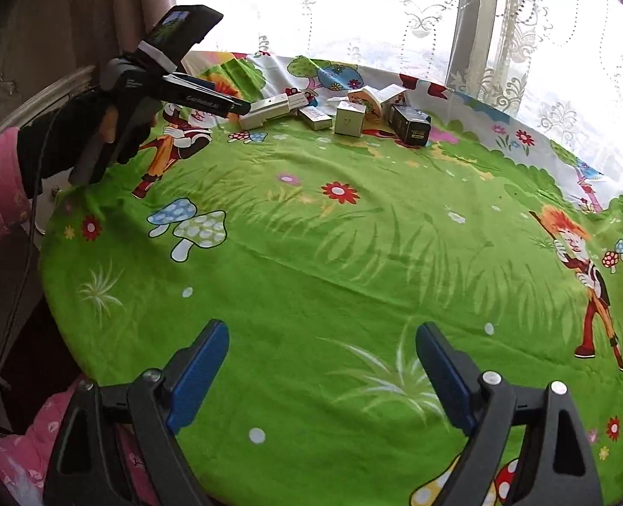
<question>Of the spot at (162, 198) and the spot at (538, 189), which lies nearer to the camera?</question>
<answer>spot at (162, 198)</answer>
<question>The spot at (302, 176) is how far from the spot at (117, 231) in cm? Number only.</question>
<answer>21.5</answer>
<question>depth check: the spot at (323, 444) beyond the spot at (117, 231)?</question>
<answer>No.</answer>
